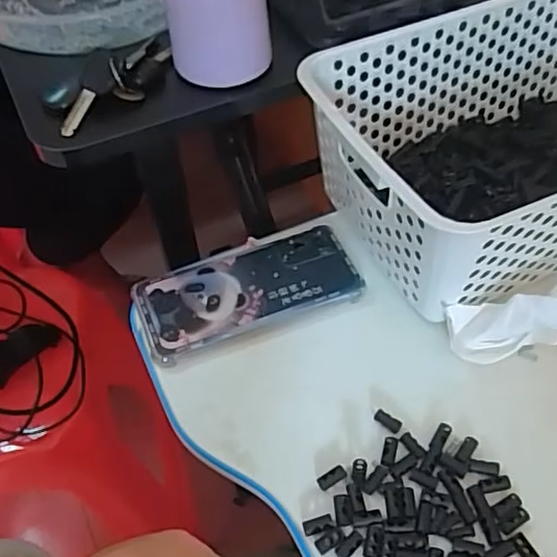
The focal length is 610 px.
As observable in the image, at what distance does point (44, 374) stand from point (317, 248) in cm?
34.4

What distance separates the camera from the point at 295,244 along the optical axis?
19.51 inches

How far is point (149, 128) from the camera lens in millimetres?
468

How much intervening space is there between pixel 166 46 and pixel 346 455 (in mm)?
357

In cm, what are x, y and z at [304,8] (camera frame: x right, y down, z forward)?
(2.3, -21.1, 51.9)

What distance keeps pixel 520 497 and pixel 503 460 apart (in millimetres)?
25

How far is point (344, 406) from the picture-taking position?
0.405 m

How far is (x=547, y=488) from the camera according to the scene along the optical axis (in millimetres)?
356

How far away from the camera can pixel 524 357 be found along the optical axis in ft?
1.392

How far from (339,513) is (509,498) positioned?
105mm

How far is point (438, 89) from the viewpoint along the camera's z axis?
1.809ft

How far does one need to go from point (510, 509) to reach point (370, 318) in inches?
6.66

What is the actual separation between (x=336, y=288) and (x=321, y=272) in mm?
22

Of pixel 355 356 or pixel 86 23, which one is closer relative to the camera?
pixel 355 356

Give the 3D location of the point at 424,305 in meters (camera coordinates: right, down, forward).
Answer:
(0.108, 0.023, 0.439)

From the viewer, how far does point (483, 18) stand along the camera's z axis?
1.737 ft

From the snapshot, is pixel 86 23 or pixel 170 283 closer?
pixel 170 283

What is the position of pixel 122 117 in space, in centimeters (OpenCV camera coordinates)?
(-11.2, -11.3, 46.7)

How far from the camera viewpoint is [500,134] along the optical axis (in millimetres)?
572

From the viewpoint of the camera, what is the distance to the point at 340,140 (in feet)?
1.407
